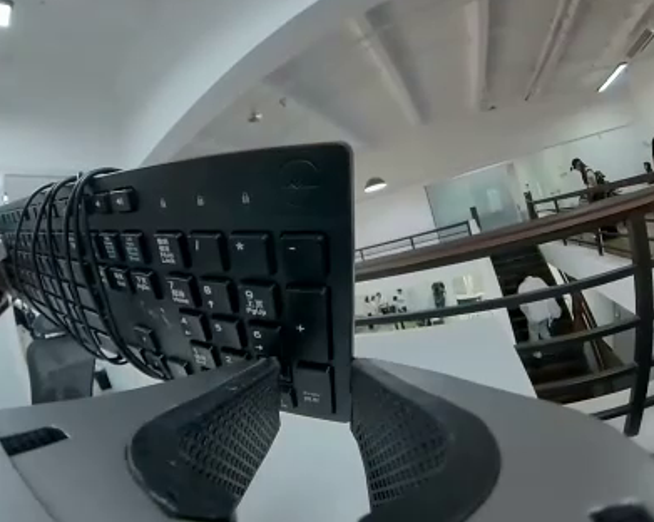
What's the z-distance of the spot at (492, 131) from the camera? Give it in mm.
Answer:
4574 millimeters
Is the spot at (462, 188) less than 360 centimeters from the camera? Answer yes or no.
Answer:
no
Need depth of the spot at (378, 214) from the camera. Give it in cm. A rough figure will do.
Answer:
618 centimeters
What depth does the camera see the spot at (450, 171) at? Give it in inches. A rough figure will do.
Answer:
206 inches
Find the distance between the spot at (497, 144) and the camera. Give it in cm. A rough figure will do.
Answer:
462 centimeters
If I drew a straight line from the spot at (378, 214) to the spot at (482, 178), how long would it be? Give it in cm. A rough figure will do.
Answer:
259 centimeters
